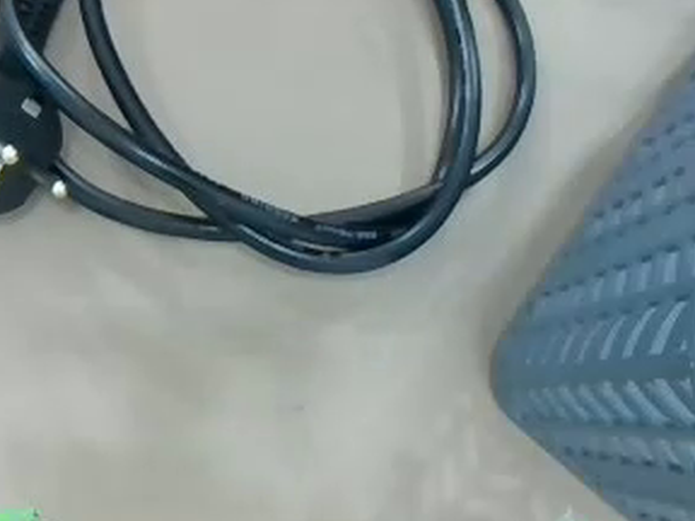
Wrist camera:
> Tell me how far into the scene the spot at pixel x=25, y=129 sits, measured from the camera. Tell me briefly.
8.6 inches or so.
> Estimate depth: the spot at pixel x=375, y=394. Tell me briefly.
Roughly 10.1 inches.
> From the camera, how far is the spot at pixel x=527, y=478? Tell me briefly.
Looks like 10.4 inches.
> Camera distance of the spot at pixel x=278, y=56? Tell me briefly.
The depth is 10.5 inches.
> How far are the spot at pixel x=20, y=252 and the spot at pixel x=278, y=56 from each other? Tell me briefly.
Best guess: 3.8 inches.
